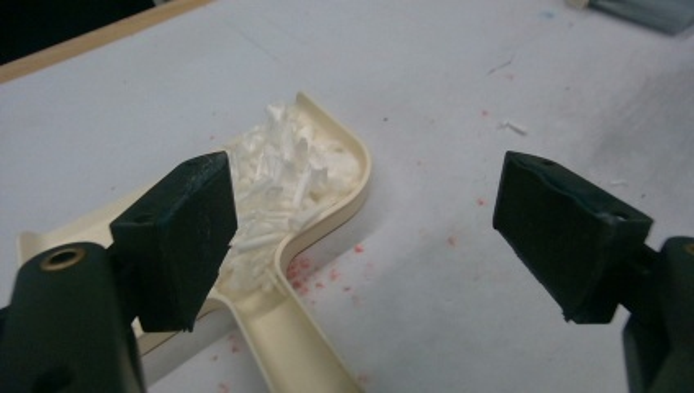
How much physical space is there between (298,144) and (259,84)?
0.370ft

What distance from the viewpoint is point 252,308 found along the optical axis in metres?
0.163

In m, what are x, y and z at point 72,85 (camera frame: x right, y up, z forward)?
(-0.234, 0.095, 0.300)

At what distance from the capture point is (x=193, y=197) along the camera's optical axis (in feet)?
0.263

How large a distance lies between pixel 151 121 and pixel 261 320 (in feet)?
0.594

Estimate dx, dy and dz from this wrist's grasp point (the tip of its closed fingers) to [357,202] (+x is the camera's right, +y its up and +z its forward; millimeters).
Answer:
(1, -7, 75)

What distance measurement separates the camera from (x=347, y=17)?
32.5cm

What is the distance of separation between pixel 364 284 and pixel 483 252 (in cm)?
5.8

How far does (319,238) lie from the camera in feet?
0.595

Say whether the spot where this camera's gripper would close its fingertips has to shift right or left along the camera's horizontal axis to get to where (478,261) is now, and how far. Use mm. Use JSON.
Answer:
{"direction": "right", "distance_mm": 57}

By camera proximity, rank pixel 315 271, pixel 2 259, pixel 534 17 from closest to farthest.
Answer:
pixel 315 271 → pixel 2 259 → pixel 534 17

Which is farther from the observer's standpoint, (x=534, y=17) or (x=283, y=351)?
(x=534, y=17)

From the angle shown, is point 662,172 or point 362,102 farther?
point 362,102

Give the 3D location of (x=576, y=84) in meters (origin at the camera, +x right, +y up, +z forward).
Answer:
(0.153, 0.075, 0.235)

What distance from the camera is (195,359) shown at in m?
0.151

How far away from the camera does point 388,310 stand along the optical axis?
0.511 ft

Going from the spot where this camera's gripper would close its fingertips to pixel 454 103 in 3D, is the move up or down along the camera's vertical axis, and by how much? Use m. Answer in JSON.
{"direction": "up", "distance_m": 0.057}

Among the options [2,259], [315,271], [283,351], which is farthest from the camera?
[2,259]

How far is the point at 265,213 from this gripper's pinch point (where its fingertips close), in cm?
7.7

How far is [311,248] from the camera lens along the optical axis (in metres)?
0.179

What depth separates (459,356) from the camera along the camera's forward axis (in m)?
0.142

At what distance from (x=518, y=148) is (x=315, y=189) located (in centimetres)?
12.1

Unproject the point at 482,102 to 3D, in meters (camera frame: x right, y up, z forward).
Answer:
(0.089, 0.062, 0.234)

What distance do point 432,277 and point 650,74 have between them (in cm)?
21.2

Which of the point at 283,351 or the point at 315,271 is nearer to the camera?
the point at 283,351

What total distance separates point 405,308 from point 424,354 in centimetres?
2.0

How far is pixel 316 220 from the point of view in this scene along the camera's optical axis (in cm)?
16.8
